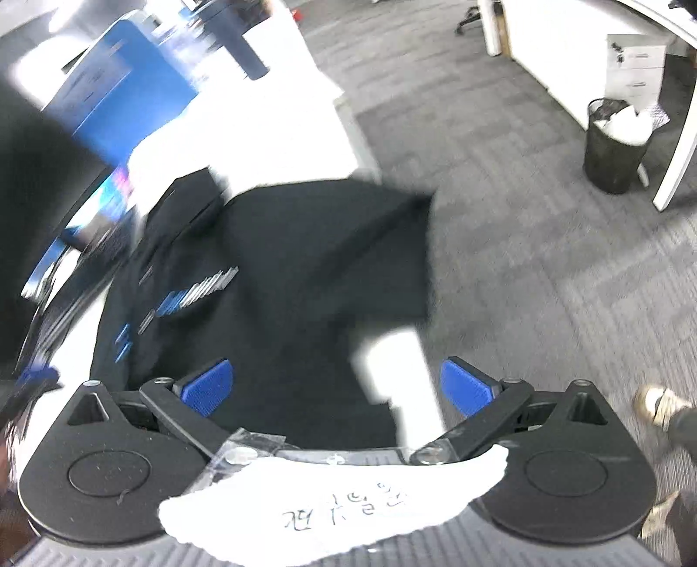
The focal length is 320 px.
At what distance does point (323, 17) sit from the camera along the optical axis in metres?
2.540

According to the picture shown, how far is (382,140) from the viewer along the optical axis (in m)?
1.361

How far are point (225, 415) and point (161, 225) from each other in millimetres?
218

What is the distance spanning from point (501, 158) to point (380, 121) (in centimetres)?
63.4

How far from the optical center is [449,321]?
0.934 m

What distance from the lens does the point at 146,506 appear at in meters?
0.035

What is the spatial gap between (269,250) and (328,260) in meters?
0.071

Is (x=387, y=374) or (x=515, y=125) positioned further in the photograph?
(x=515, y=125)

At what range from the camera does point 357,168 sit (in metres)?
0.315

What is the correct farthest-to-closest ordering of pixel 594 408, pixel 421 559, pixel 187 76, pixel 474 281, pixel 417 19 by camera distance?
pixel 417 19 > pixel 474 281 > pixel 187 76 > pixel 594 408 > pixel 421 559

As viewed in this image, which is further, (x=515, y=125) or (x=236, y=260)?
(x=515, y=125)

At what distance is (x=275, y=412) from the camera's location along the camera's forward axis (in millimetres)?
233

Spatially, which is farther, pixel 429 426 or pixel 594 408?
pixel 429 426

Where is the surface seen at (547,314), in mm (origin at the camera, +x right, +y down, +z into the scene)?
(610, 79, 809)

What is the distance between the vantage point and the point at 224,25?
1.356 feet

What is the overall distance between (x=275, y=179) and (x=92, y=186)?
324 mm

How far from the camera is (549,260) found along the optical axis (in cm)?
86.5

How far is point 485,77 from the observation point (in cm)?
127.7

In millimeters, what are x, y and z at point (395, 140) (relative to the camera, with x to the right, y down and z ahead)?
(250, -654, 1329)

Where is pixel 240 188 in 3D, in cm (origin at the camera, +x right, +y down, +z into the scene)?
(-12.6, -12.7, 38.9)

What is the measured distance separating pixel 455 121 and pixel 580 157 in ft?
1.872

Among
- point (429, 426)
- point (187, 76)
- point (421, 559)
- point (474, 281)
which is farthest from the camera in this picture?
point (474, 281)

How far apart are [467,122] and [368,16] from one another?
6.321ft
